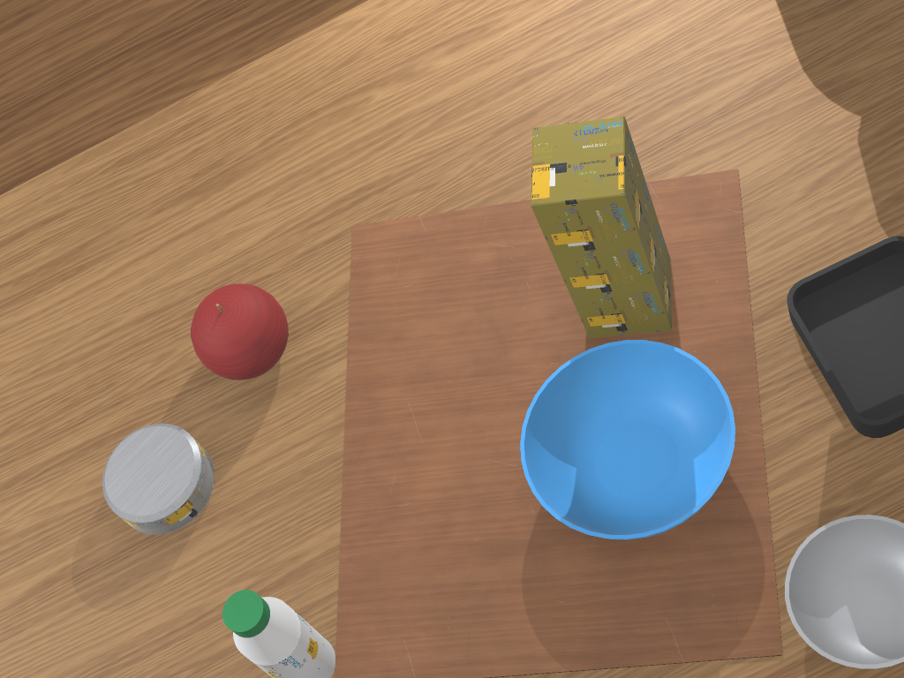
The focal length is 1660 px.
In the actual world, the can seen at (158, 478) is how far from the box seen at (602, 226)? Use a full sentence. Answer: The distance from the can seen at (158, 478) to the box seen at (602, 226) is 1.4 feet.
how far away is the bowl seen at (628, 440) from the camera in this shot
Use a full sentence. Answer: Along the camera's viewing axis, the bowl seen at (628, 440) is 4.1 feet out.
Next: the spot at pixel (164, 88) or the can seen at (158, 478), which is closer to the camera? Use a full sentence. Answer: Comparing the spot at pixel (164, 88) with the can seen at (158, 478), the nearer to the camera is the can seen at (158, 478).
